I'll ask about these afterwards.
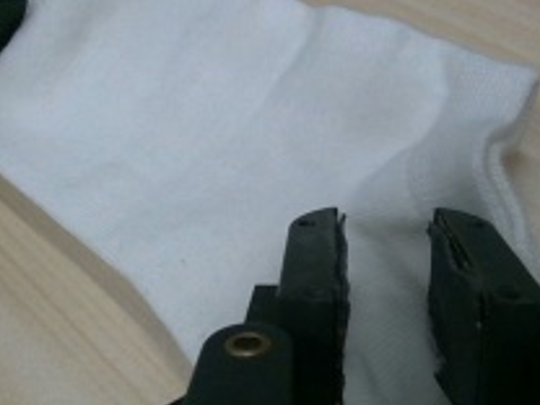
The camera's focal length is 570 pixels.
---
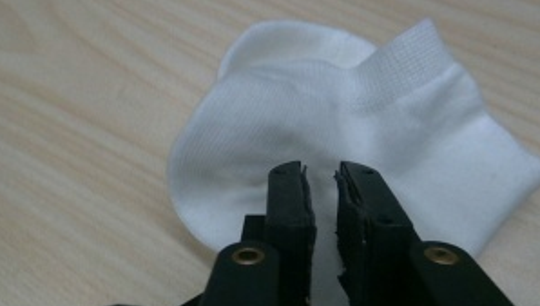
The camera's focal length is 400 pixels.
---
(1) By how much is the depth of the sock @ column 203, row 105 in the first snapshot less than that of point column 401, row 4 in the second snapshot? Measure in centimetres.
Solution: 2.6 cm
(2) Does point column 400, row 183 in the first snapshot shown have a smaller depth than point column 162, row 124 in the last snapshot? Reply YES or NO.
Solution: YES
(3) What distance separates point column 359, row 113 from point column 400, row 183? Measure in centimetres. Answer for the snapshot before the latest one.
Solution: ~2.1 cm
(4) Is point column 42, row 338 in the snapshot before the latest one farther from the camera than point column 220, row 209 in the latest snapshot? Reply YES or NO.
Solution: YES
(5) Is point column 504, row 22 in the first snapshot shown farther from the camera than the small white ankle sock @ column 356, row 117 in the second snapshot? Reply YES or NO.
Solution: YES
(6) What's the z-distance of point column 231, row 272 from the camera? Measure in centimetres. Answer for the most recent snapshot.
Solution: ~6.3 cm
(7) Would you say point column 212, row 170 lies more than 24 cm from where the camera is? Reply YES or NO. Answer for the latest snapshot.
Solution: NO
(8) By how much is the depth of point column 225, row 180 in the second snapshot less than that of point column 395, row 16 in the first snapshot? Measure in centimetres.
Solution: 3.8 cm
